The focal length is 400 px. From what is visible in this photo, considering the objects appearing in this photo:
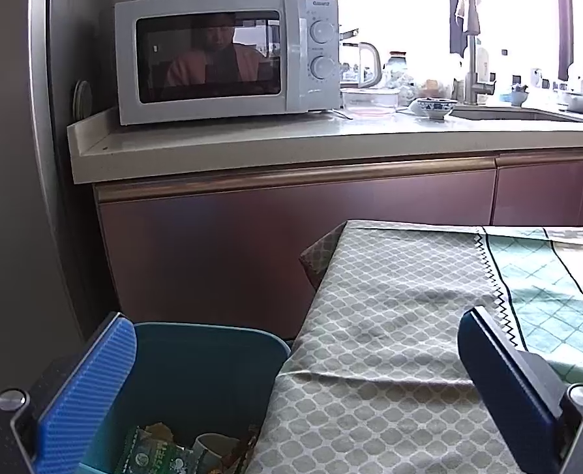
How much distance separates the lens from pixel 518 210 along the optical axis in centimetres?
76.3

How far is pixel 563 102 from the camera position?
4.072ft

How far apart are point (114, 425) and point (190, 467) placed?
89 mm

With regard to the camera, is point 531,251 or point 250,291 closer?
point 531,251

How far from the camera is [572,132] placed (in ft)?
2.41

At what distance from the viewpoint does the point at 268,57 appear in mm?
708

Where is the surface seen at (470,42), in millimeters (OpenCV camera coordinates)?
(589, -624, 1109)

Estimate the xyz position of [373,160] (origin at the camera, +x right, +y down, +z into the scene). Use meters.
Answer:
(0.134, -0.125, 0.641)

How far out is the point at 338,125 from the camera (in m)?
0.69

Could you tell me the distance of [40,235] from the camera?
458 millimetres

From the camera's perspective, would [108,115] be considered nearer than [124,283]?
No

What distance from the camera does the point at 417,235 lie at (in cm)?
44.4

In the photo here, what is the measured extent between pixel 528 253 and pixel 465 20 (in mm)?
860

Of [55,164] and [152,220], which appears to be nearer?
[55,164]

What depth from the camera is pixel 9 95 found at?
382 millimetres

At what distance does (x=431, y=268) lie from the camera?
0.38 meters

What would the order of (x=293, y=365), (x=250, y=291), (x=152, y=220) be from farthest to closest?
(x=250, y=291) → (x=152, y=220) → (x=293, y=365)

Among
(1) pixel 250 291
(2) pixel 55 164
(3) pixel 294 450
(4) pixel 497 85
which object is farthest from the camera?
(4) pixel 497 85

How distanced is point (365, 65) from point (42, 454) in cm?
115.0

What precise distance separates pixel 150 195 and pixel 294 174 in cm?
22.1

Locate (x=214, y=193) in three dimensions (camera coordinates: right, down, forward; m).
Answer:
(-0.114, -0.063, 0.590)

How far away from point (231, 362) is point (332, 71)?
2.027ft

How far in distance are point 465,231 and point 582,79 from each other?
5.302 feet
